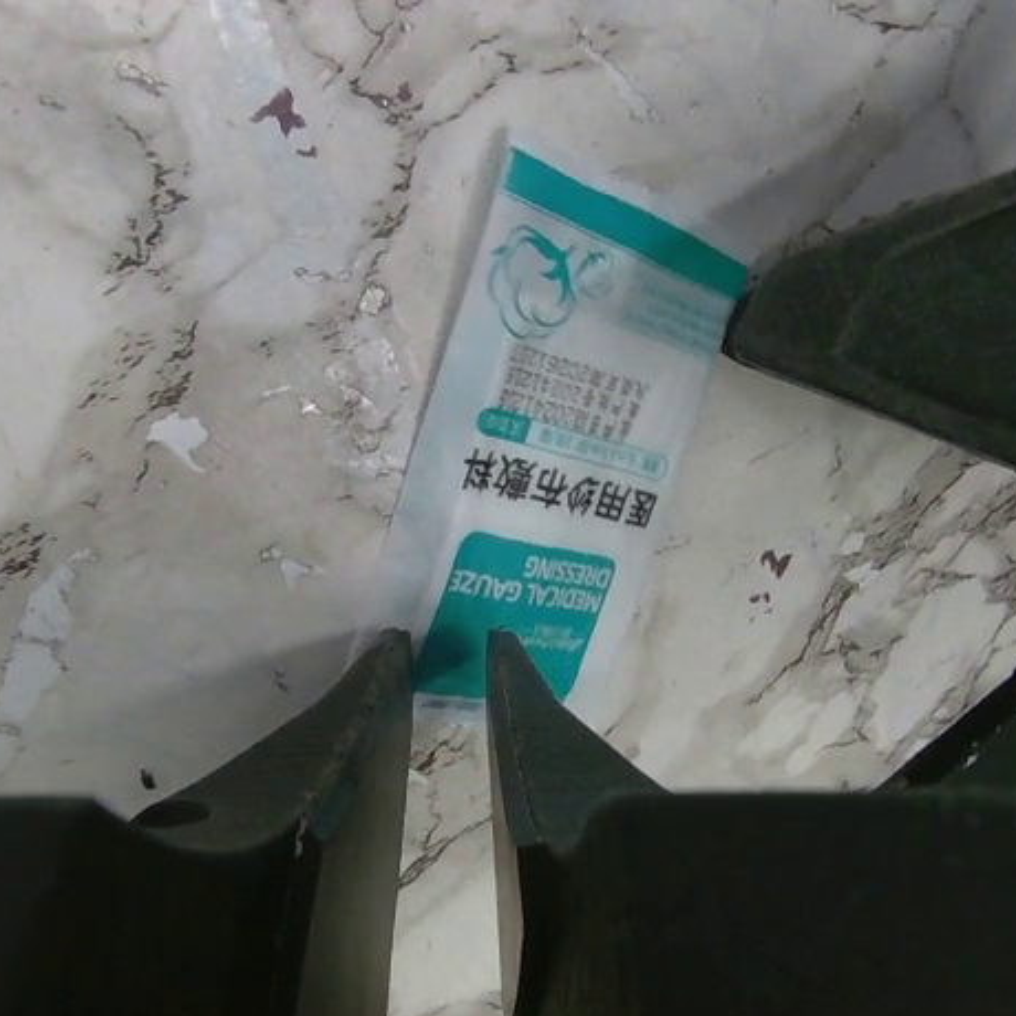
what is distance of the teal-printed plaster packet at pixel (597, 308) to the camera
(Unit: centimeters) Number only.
15.2

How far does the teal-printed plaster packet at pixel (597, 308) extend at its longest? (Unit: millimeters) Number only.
95

